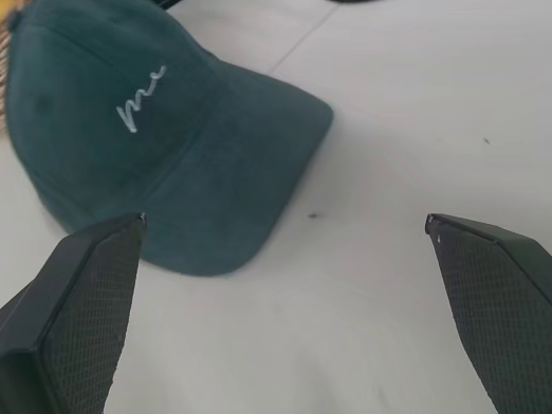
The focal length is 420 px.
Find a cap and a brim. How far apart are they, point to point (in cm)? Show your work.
Cap: pixel (129, 119), depth ≈ 24.2 cm
Brim: pixel (214, 211), depth ≈ 25.0 cm
Difference across the image ≈ 7.3 cm
Depth difference = 25.0 - 24.2 = 0.8 cm
Distance = √(difference across the image² + depth difference²) = √(7.3² + 0.8²) = 7.3 cm
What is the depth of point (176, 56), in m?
0.262
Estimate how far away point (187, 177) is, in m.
0.254
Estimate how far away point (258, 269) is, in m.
0.240
